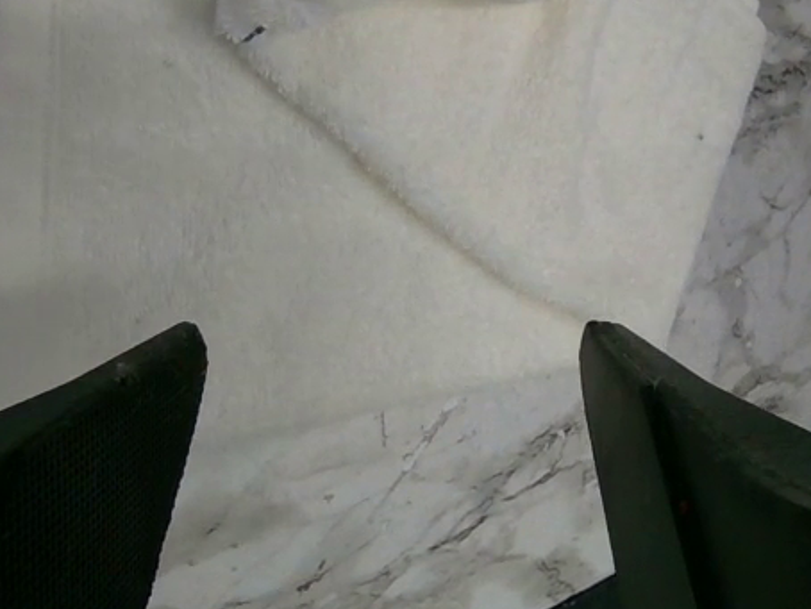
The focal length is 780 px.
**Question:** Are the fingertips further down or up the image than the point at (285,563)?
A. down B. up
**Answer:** B

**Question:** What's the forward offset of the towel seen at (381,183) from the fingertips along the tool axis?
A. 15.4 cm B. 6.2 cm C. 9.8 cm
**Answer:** C

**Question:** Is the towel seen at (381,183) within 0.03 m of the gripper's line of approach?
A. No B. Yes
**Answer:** A

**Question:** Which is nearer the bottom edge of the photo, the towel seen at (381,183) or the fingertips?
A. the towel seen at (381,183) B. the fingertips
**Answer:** B

